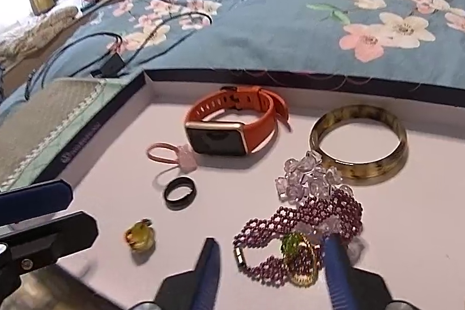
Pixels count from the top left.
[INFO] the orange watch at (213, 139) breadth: 2.9 in
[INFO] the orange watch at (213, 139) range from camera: 9.0 in
